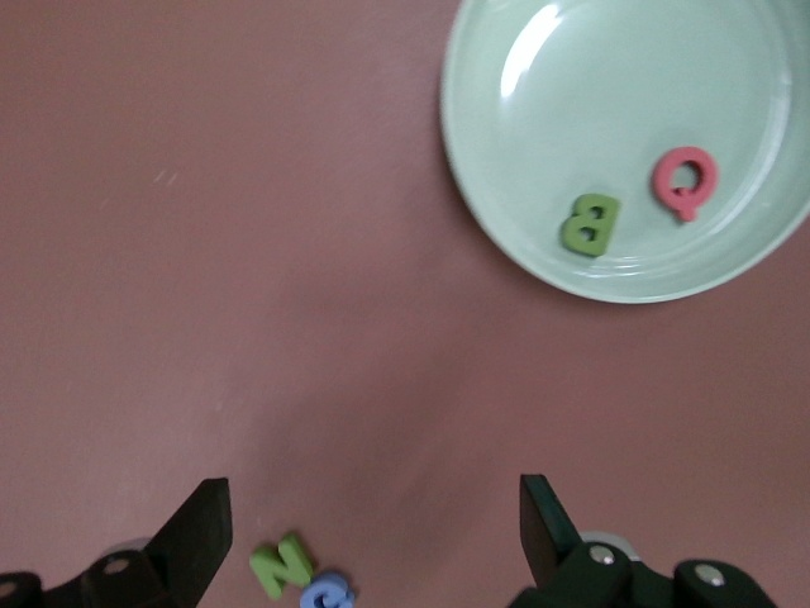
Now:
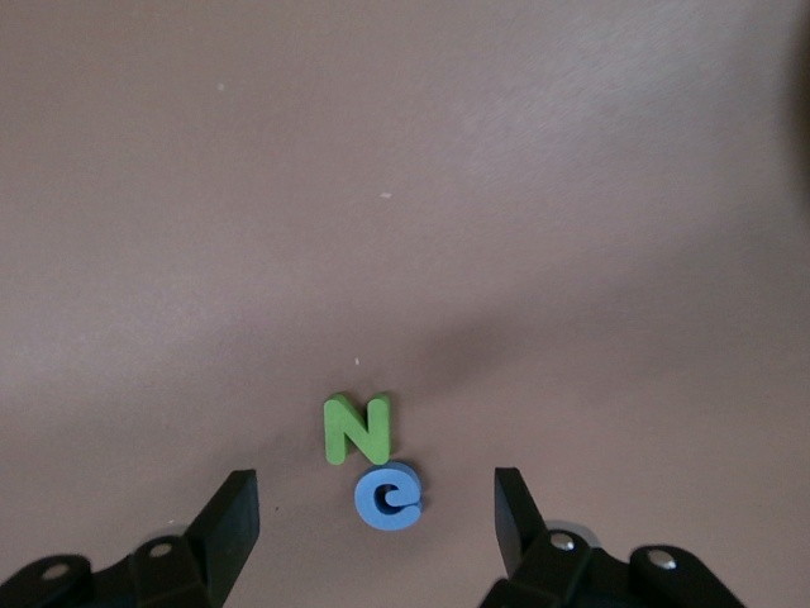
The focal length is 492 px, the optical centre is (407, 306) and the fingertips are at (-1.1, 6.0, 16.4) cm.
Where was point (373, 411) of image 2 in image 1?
[284, 551]
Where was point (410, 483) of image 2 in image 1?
[336, 589]
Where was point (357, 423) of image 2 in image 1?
[278, 566]
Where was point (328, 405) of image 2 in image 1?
[253, 562]
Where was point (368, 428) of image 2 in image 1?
[286, 565]
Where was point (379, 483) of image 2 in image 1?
[313, 597]
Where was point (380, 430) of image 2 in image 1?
[295, 563]
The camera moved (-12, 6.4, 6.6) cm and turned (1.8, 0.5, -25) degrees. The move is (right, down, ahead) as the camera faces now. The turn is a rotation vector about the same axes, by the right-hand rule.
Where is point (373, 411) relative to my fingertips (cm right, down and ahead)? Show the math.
Same point in image 1: (284, 551)
Lens distortion: small
With the camera's turn undone = (284, 551) rotated by (-1.8, -0.5, 25) degrees = (181, 493)
Disparity in x = 181 − 373 = -192 px
Pixels from centre = 181 − 407 = -226 px
Depth = (focal length × move right − pixels from centre × move ahead) ÷ disparity = (492 × (-12) − (-226) × 6.6) ÷ (-192) = (-5904 − (-1491.6)) ÷ (-192) = -4412.4 ÷ (-192) = 23.0 cm
Right of the camera = (x − centre x) × depth ÷ focal length = (373 − 407) × 23.0 ÷ 492 = -1.6 cm
Down from the camera = (y − centre y) × depth ÷ focal length = (411 − 306) × 23.0 ÷ 492 = 4.9 cm
From the fingertips = (right, down, depth) − fingertips = (-1.6, 4.9, 23.0) − (-1.1, 6.0, 16.4) = (-0.5, -1.1, 6.6) cm
Between the fingers? no
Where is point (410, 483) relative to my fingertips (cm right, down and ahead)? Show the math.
Same point in image 1: (336, 589)
Lens distortion: small
With the camera's turn undone = (336, 589) rotated by (-1.8, -0.5, 25) degrees = (212, 551)
Disparity in x = 212 − 410 = -198 px
Pixels from centre = 212 − 407 = -195 px
Depth = (focal length × move right − pixels from centre × move ahead) ÷ disparity = (492 × (-12) − (-195) × 6.6) ÷ (-198) = (-5904 − (-1287)) ÷ (-198) = -4617 ÷ (-198) = 23.3 cm
Right of the camera = (x − centre x) × depth ÷ focal length = (410 − 407) × 23.3 ÷ 492 = 0.1 cm
Down from the camera = (y − centre y) × depth ÷ focal length = (483 − 306) × 23.3 ÷ 492 = 8.4 cm
From the fingertips = (right, down, depth) − fingertips = (0.1, 8.4, 23.3) − (-1.1, 6.0, 16.4) = (1.2, 2.4, 6.9) cm
Between the fingers? no
